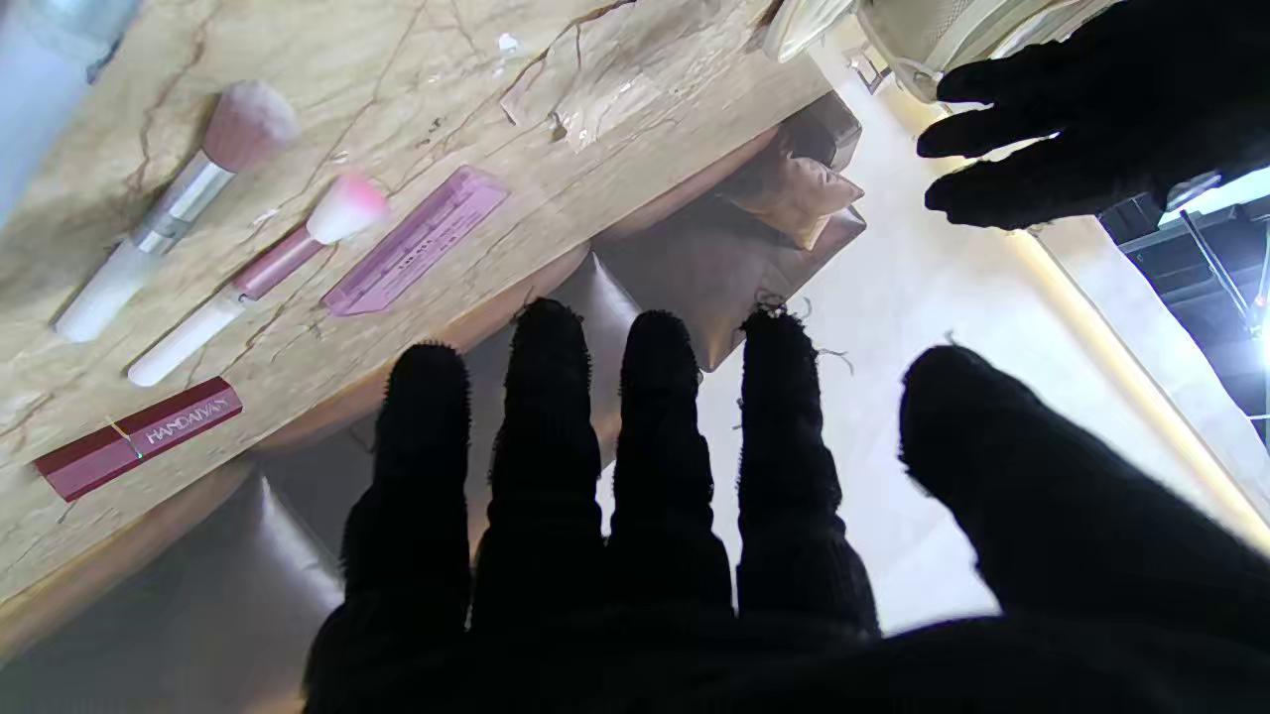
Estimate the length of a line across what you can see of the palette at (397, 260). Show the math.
Real size ≈ 12.3 cm
Endpoints: (337, 316), (491, 175)
Size in the image = sqrt((491 - 337)^2 + (316 - 175)^2) = 209 px
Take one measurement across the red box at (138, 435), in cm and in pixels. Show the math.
Real size ≈ 2.4 cm
Endpoints: (129, 416), (150, 458)
Size in the image = sqrt((150 - 129)^2 + (458 - 416)^2) = 47 px
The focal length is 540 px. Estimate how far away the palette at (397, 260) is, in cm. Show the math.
Distance from the camera = focal length * real size / size in the image = 540 * 12.3 / 209 = 31.8 cm
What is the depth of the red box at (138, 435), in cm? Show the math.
Distance from the camera = focal length * real size / size in the image = 540 * 2.4 / 47 = 27.6 cm
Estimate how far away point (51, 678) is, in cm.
38.5
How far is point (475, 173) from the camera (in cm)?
29.2
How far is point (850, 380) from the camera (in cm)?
74.6
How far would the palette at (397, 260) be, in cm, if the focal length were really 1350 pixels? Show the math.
Distance from the camera = focal length * real size / size in the image = 1350 * 12.3 / 209 = 79.4 cm
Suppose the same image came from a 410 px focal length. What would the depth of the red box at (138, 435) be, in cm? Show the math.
Distance from the camera = focal length * real size / size in the image = 410 * 2.4 / 47 = 20.9 cm
